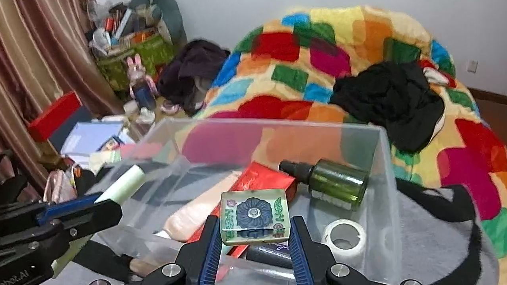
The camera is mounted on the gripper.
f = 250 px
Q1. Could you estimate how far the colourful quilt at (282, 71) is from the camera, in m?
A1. roughly 0.667 metres

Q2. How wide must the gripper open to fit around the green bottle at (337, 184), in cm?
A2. roughly 3.9 centimetres

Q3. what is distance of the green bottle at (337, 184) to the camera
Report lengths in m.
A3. roughly 0.220 metres

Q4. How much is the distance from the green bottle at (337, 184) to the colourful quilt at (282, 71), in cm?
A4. roughly 52.9 centimetres

